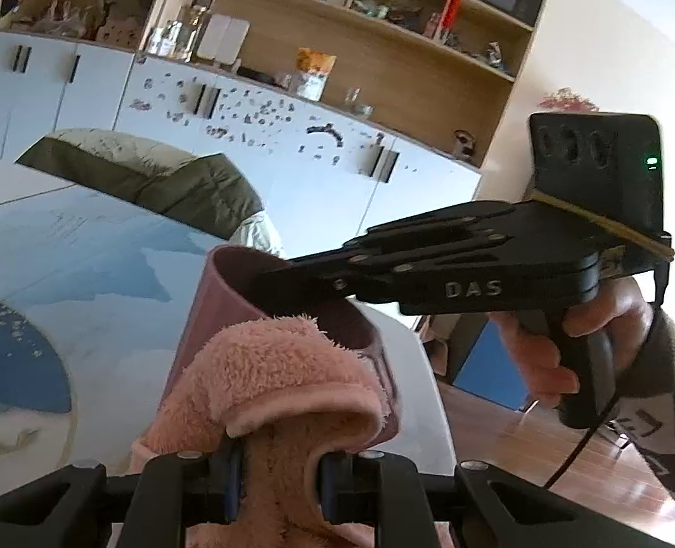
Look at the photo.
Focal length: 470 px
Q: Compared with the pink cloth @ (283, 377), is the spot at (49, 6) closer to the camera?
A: No
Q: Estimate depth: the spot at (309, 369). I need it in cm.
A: About 11 centimetres
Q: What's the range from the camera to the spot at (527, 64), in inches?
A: About 79 inches
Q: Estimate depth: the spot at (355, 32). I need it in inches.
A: About 81 inches
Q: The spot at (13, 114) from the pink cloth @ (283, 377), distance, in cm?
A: About 255 centimetres
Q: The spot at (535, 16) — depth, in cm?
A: About 181 centimetres
